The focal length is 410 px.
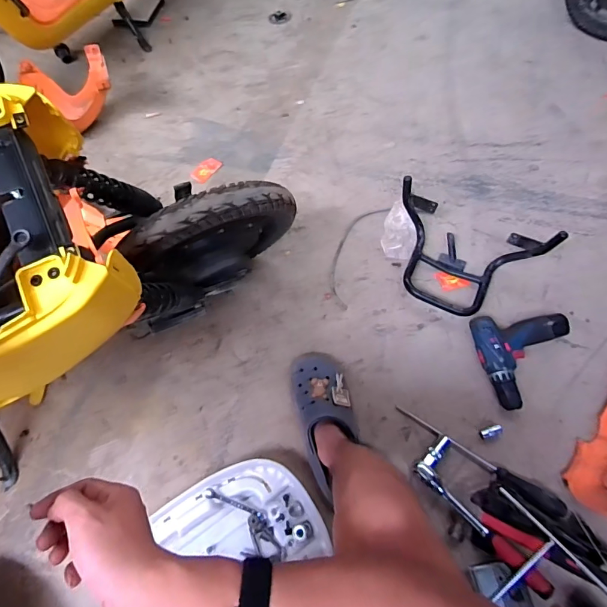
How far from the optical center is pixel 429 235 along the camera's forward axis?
1045 millimetres

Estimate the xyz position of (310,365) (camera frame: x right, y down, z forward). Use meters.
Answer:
(0.011, 0.117, 0.833)

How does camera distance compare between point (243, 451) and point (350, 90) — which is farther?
point (350, 90)

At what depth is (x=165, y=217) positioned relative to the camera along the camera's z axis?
1.988 ft

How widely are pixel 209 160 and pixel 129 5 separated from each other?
2.998 ft

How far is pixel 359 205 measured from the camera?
1036 millimetres

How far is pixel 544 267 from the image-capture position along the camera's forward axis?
95.7cm

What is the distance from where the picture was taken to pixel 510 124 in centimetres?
123.0

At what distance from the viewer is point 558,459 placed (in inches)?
31.43

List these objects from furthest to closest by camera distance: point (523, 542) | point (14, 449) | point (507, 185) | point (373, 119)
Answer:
1. point (373, 119)
2. point (507, 185)
3. point (14, 449)
4. point (523, 542)

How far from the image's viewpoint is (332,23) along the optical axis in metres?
1.374

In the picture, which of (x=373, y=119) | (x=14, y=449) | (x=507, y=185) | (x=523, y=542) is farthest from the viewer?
(x=373, y=119)

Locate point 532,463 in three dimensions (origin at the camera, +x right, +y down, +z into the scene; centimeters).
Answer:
(40.9, 28.2, 80.3)

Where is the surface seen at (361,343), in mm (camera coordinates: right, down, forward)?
(121, 79, 907)

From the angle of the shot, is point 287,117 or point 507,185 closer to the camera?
point 507,185

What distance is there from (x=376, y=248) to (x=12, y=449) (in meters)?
0.884

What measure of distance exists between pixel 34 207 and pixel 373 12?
59.39 inches

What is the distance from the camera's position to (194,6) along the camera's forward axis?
4.826 feet

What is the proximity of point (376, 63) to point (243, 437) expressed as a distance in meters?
1.203

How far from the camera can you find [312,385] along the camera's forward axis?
2.641 ft

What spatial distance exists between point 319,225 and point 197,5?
1.171 m

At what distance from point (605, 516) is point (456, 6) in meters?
1.670

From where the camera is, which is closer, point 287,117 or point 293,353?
point 293,353
